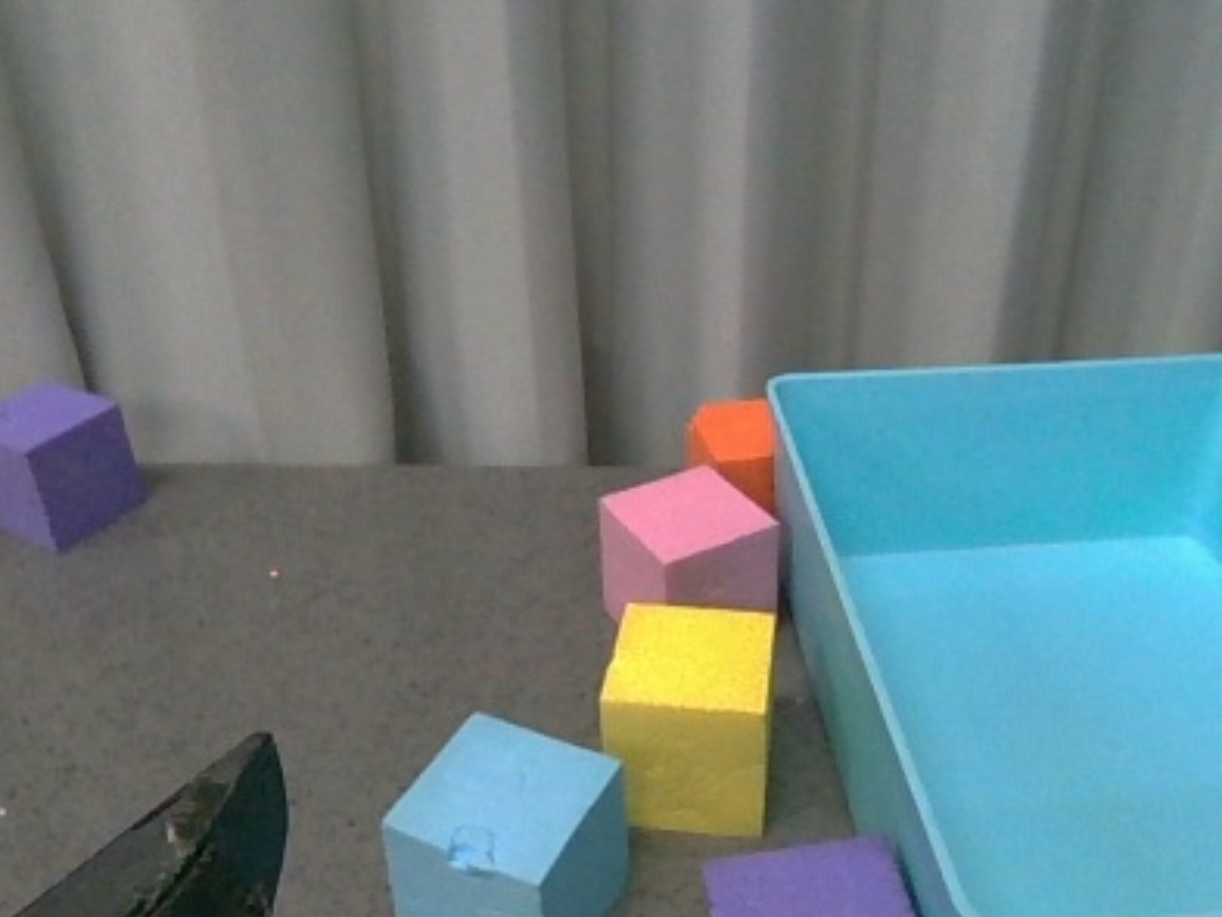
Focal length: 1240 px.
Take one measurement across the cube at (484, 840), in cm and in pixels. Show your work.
Actual size ≈ 8.5 cm
Opposite edges: (396, 804), (618, 895)
Size in pixels = √((618 − 396)² + (895 − 804)²) = 240 px
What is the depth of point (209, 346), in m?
0.689
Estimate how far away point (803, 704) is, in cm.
53.4
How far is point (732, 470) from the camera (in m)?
0.604
